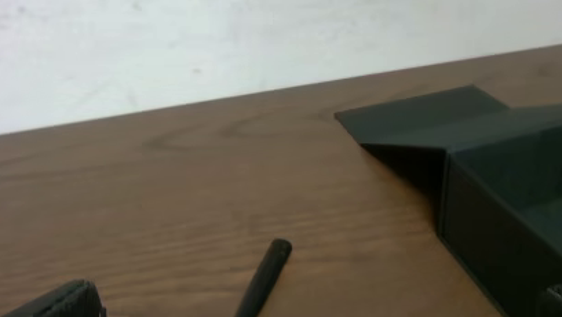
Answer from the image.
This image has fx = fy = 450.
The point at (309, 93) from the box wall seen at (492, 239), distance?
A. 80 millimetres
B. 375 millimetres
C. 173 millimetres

B

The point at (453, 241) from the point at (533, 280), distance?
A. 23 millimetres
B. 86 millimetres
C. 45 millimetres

B

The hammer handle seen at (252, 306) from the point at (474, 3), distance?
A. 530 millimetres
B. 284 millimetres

A

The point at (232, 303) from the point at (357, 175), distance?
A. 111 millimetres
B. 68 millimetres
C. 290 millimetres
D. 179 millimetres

D

